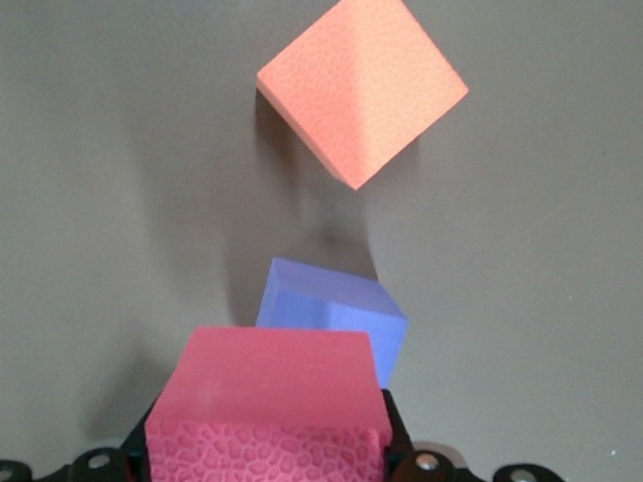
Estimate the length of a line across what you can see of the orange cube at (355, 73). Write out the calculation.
Real span ≈ 5.8 cm
Opposite edges: (313, 25), (413, 139)
Apparent span = sqrt((413 - 313)^2 + (139 - 25)^2) = 152 px
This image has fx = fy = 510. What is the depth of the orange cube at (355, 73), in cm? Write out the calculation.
Distance from the camera = focal length * real span / apparent span = 510 * 5.8 / 152 = 19.5 cm
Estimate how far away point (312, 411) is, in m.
0.122
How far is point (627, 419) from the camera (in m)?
0.314
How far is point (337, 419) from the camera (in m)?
0.119
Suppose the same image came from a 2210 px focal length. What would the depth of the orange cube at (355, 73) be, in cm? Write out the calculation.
Distance from the camera = focal length * real span / apparent span = 2210 * 5.8 / 152 = 84.3 cm
